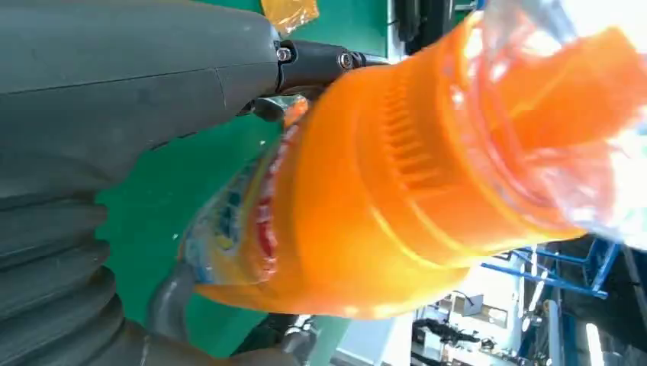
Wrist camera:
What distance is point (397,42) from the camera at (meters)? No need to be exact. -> 0.78 meters
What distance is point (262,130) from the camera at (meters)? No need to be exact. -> 0.40 meters
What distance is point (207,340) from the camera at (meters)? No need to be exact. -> 0.36 meters
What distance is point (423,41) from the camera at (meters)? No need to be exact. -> 0.78 meters
